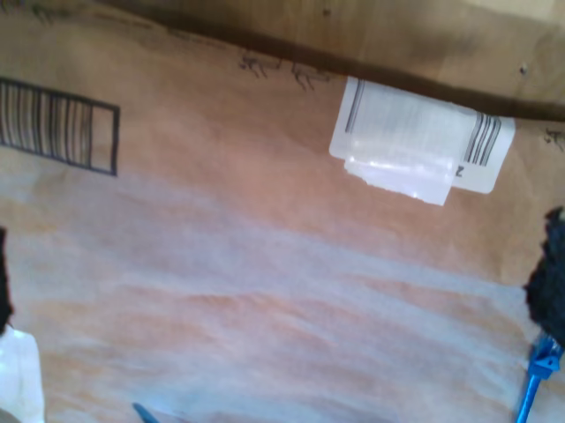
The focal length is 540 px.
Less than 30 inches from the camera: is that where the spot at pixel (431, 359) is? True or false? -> True.
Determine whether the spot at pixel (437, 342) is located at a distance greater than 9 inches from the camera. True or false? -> True.
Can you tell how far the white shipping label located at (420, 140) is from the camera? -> Around 9.5 inches.
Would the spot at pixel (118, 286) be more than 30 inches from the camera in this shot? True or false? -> False.
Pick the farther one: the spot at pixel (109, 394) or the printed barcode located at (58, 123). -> The spot at pixel (109, 394).
